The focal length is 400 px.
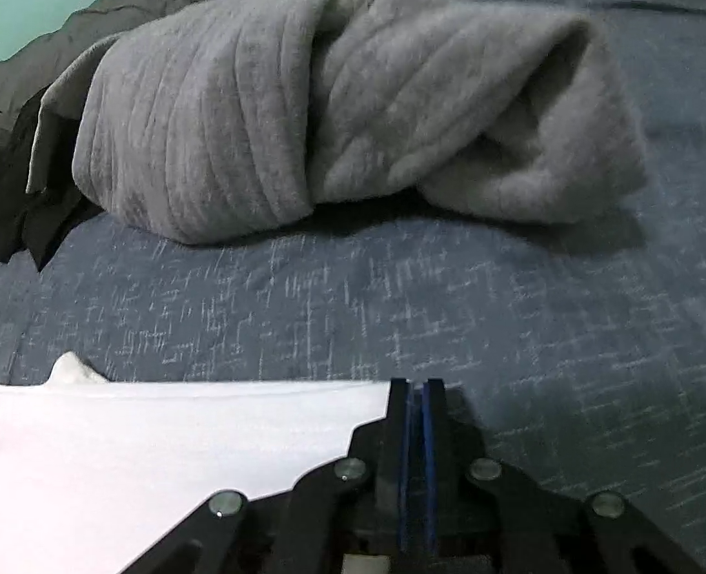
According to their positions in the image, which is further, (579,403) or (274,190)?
(274,190)

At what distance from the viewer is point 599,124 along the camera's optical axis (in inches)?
3.90

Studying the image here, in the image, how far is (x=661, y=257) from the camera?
0.134 meters

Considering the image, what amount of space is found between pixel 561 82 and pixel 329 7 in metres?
0.087

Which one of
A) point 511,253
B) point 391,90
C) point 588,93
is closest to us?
point 588,93

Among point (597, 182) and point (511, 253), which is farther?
point (511, 253)

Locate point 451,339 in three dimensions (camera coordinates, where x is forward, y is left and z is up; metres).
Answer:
(0.144, -0.036, -0.020)

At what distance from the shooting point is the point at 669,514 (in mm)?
82

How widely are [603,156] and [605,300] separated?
0.194 ft

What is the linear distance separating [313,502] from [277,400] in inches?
2.70

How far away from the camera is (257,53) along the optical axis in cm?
13.2

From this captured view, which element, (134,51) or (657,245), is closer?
(657,245)

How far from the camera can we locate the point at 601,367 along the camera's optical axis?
11.9 cm

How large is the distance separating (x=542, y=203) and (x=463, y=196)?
3.5 cm

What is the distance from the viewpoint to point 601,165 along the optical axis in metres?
0.108

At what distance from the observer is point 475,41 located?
99 mm

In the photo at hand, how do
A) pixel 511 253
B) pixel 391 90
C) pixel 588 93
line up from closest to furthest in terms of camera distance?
pixel 588 93
pixel 391 90
pixel 511 253

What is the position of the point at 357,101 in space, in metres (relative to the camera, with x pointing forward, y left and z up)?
(0.133, 0.000, 0.067)

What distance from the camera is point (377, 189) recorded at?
16.9cm

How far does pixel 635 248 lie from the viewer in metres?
0.141

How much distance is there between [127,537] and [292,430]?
8.9cm

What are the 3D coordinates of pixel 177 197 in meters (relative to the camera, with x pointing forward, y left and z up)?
(0.191, 0.094, 0.046)

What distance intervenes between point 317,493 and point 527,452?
74 mm
